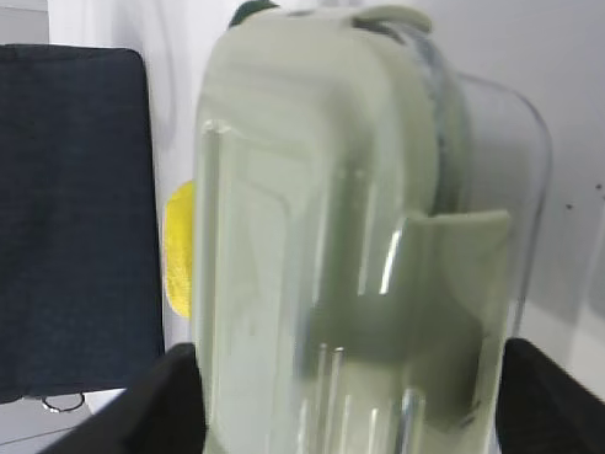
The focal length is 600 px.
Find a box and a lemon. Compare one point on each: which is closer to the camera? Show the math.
Box: pixel (326, 302), depth ≈ 9.7 cm
Lemon: pixel (178, 262), depth ≈ 24.7 cm
Compare the depths: 9.7 < 24.7
Closer to the camera: box
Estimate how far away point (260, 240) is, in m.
0.119
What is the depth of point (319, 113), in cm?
9.3
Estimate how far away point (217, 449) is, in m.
0.163
